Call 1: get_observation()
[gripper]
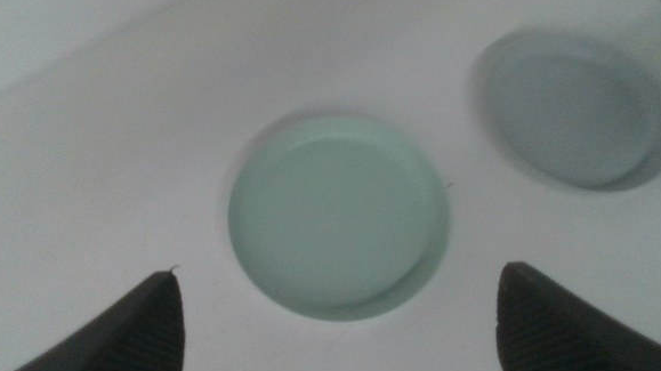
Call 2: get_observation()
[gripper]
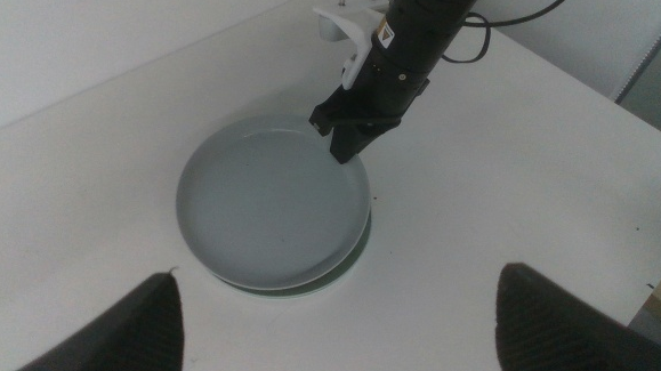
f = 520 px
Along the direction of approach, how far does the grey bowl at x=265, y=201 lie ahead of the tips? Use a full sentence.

Along where the gripper points, the separation between its tips and the grey bowl at x=265, y=201 is 15.7 inches.

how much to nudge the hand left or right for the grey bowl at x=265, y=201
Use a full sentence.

The side-to-side move that centers the gripper on the grey bowl at x=265, y=201 is 2.5 inches left.

